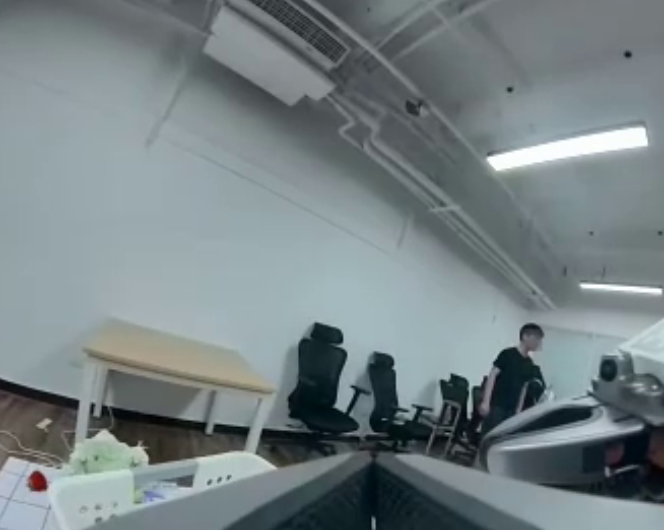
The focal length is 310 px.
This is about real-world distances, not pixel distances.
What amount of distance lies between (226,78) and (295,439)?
3.344m

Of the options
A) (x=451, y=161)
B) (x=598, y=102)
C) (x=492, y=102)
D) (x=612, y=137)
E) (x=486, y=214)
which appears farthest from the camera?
(x=486, y=214)

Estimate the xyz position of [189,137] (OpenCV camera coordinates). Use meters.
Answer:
(-1.134, -1.036, 2.330)

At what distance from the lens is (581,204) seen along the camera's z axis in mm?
3355

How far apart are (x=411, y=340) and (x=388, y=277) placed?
856 millimetres

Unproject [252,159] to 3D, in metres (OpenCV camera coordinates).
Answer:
(-0.683, -0.914, 2.611)

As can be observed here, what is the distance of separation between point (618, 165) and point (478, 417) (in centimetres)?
329.7

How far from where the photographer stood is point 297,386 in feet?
8.212

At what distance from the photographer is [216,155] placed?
8.015 feet

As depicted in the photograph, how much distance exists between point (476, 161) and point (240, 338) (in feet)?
10.428

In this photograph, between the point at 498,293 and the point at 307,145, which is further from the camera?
the point at 498,293

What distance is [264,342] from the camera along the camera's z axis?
2631mm

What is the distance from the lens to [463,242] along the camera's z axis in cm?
414.0

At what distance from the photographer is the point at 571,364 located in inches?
166.04

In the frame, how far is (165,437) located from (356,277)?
2.242 metres

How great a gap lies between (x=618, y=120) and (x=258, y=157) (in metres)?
3.278

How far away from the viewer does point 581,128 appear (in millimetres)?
2371

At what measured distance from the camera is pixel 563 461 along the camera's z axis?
13.0 cm

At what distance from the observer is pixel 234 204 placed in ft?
8.277

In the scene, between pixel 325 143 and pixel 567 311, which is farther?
pixel 567 311

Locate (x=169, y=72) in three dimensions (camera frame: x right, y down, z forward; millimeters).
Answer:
(-1317, -1579, 2209)

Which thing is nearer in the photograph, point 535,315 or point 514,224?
point 514,224

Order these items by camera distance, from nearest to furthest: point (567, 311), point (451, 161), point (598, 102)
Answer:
point (598, 102)
point (451, 161)
point (567, 311)
